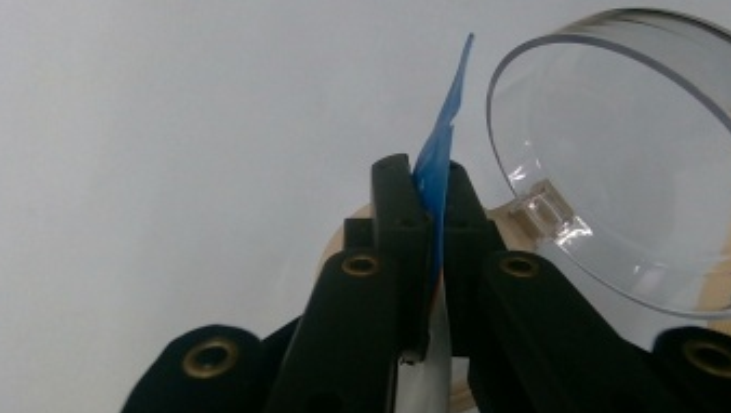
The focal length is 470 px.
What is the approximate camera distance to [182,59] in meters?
0.288

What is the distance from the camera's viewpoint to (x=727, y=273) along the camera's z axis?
0.111 metres

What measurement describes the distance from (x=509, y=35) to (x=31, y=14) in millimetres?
298

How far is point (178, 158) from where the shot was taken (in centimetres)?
28.0

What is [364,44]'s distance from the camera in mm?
280

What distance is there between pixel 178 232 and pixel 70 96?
0.111 m

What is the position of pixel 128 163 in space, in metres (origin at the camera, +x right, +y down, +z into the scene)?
(-0.140, -0.026, 0.282)

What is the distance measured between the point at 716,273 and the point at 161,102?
0.930 feet

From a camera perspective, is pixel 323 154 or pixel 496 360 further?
pixel 323 154

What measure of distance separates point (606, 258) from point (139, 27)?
0.292 meters

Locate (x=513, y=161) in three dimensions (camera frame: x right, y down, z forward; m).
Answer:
(0.046, -0.014, 0.144)

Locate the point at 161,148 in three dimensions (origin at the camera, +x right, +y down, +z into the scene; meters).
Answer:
(-0.121, -0.035, 0.282)

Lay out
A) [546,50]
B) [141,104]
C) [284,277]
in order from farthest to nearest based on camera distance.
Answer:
[141,104] > [284,277] > [546,50]

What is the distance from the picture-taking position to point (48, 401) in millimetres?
268

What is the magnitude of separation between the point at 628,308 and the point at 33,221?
34.3 centimetres

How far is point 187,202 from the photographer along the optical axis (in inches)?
10.87

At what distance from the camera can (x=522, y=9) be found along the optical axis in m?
0.275

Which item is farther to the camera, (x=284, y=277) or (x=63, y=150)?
(x=63, y=150)

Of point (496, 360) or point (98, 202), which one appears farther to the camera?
point (98, 202)

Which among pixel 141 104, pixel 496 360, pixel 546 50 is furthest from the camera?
pixel 141 104

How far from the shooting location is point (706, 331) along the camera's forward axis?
6.3cm

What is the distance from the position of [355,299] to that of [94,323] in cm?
25.7

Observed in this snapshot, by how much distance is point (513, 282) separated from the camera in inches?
2.87
